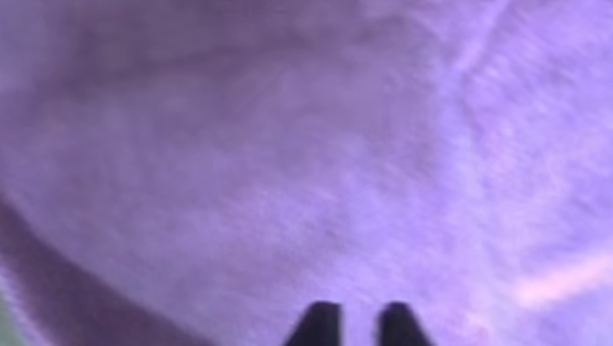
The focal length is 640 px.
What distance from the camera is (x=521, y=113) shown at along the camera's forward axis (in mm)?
213

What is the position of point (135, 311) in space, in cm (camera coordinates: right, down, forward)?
(-4.4, 3.6, 17.6)

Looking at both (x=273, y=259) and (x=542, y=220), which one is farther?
(x=542, y=220)

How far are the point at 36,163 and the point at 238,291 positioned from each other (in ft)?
0.207

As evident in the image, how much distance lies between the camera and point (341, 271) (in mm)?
194

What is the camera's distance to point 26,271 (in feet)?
0.548

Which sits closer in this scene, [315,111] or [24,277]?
[24,277]

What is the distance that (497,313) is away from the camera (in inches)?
8.34

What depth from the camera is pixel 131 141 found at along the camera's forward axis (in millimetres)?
175

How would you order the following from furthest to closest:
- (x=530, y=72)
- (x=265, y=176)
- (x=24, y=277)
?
(x=530, y=72) > (x=265, y=176) > (x=24, y=277)

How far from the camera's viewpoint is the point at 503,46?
0.211 meters

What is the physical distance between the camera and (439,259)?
20.5 cm

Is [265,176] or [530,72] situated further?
[530,72]

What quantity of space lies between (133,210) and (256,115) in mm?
42

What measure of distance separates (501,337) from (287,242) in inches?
3.17

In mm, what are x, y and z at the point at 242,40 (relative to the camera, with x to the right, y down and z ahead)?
(-18, -38, 184)

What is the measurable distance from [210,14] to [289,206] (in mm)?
59

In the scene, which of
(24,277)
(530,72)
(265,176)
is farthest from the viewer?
(530,72)

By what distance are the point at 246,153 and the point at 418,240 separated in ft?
0.200

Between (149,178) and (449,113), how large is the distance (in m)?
0.095

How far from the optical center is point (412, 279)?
0.202m

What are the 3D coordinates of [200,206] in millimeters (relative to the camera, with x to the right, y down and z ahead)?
(-29, 9, 181)

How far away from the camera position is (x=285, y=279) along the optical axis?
18.9cm
